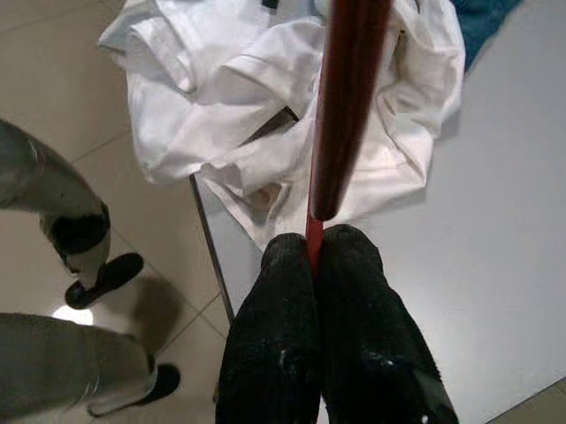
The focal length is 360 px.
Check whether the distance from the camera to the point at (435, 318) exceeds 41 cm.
no
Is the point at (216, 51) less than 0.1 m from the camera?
no
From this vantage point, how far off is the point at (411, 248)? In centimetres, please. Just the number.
26.7
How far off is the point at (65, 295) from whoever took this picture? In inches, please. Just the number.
33.0
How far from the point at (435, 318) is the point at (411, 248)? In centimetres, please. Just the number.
5.1
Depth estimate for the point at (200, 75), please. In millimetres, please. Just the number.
275
